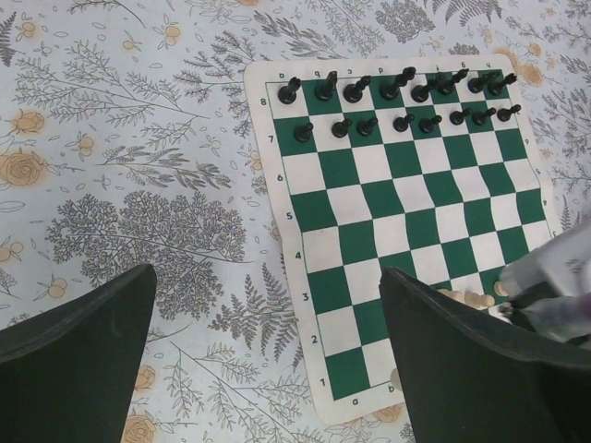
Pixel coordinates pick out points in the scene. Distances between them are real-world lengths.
**Question:** Distance of the point at (150, 312) relative to the point at (372, 140)?
**Answer:** about 31.7 centimeters

**Question:** In the actual world, the point at (547, 194) is how far from the point at (115, 312)?
**Answer:** about 49.6 centimeters

**Question:** Guess how far the point at (115, 312) is from the lens.
**Answer:** about 10.6 centimeters

**Question:** So how far away from us is the point at (419, 202) in this picture?
**Answer:** about 40.5 centimeters

**Question:** In the actual world, the point at (419, 202) is how far from the point at (354, 289)?
**Answer:** about 11.5 centimeters

**Question:** Would the point at (547, 194) be more than 21 centimeters from the camera in this shot?
**Answer:** yes

**Question:** I need to know: is the point at (195, 353) over 13 centimeters from the camera?
**Answer:** yes

